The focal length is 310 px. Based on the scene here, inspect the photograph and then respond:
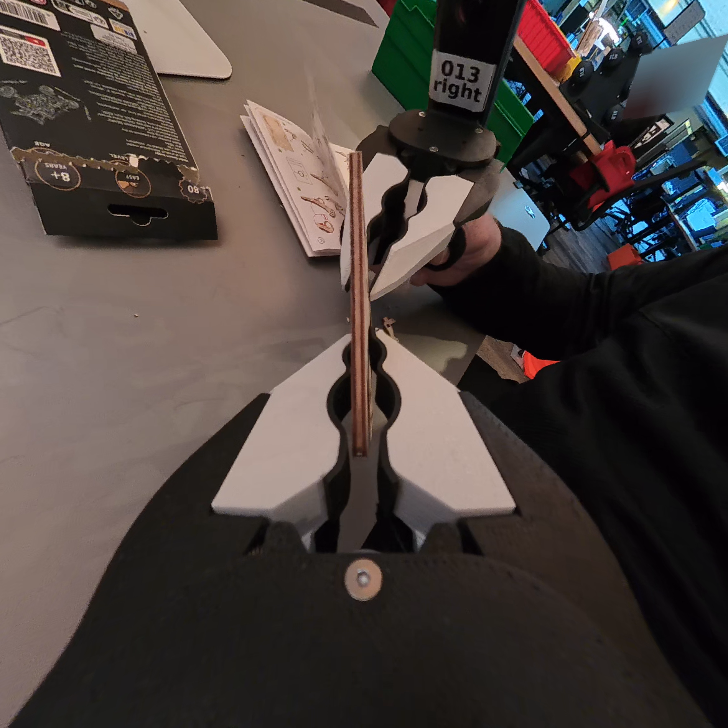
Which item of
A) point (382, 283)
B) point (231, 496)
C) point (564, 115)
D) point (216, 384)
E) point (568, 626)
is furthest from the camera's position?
point (564, 115)

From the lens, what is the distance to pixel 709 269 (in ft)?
0.930

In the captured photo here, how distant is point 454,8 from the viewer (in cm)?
16.3

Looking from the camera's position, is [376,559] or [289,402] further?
[289,402]

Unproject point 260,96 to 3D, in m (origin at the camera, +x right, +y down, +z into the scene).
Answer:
(-0.113, -0.290, 0.338)

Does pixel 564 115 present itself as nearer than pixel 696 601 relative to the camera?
No

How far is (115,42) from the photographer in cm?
22.2

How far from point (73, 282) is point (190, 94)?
0.740 feet

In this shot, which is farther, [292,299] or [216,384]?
[292,299]

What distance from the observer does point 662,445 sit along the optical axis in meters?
0.196

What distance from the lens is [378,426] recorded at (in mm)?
249

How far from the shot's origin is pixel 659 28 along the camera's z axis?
13.413ft

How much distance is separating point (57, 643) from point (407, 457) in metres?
0.167

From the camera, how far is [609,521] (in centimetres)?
19.3

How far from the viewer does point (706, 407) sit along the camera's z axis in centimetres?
19.4

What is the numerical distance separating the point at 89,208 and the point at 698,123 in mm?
7445

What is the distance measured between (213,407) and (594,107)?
209.8 centimetres

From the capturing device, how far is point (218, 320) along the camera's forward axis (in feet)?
0.697

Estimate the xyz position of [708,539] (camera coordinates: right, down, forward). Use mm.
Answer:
(189, 97, 170)

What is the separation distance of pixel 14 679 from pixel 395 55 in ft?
2.465

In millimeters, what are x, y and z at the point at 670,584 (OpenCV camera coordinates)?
(168, 122, 169)

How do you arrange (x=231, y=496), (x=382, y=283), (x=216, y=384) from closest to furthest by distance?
1. (x=231, y=496)
2. (x=382, y=283)
3. (x=216, y=384)

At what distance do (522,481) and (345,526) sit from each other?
0.539ft
